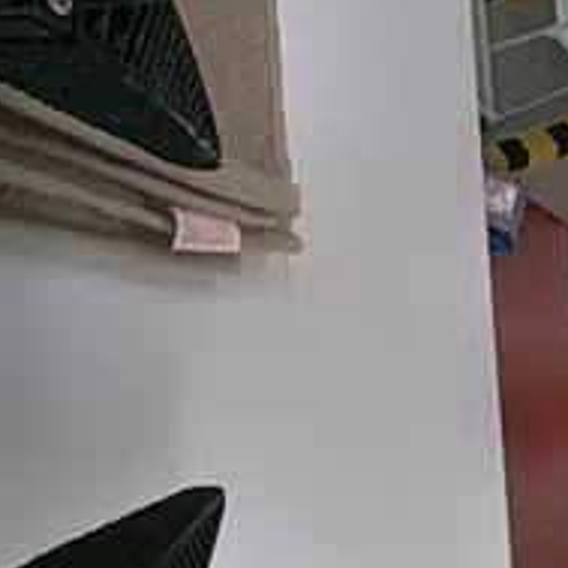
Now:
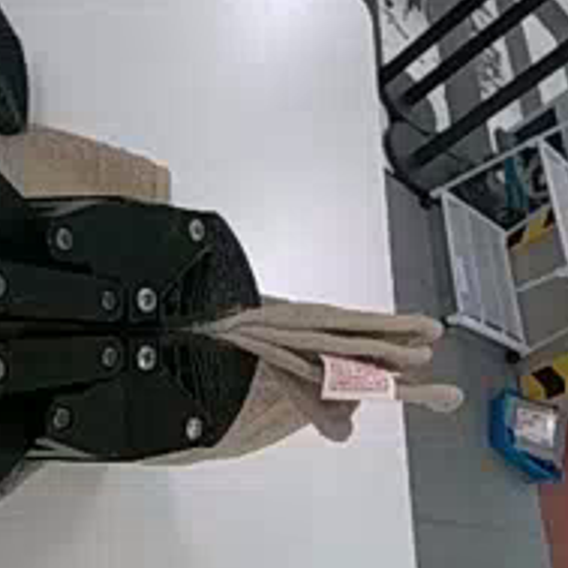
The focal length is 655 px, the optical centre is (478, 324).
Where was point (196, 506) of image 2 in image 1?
[314, 122]
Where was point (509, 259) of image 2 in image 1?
[486, 14]
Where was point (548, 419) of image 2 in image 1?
[509, 190]
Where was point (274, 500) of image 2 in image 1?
[379, 142]
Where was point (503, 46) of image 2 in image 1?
out of view
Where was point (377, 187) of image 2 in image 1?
out of view
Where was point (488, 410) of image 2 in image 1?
hidden
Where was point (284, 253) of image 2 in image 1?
out of view
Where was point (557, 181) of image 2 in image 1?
out of view
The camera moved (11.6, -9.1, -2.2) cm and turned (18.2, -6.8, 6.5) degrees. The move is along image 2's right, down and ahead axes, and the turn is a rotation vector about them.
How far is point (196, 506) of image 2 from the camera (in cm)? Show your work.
Match in image 1: (314, 122)
Lens distortion: small
Without the rotation = (314, 122) rotated by (-18.2, 6.8, -6.5) degrees = (391, 352)
Disparity in x = 391 − 196 = 195 px
Pixels from centre = 391 − 478 = -87 px
Depth = (focal length × move right − pixels from centre × move ahead) / disparity = (655 × 11.6 − (-87) × (-2.2)) / 195 = (7598 − 191.4) / 195 = 7406.6 / 195 = 38.0 cm
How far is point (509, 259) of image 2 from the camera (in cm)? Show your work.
Match in image 1: (486, 14)
Lens distortion: small
Without the rotation = (486, 14) rotated by (-18.2, 6.8, -6.5) degrees = (539, 238)
Disparity in x = 539 − 509 = 30 px
Pixels from centre = 539 − 478 = 61 px
Depth = (focal length × move right − pixels from centre × move ahead) / disparity = (655 × 11.6 − 61 × (-2.2)) / 30 = (7598 − (-134.2)) / 30 = 7732.2 / 30 = 257.7 cm
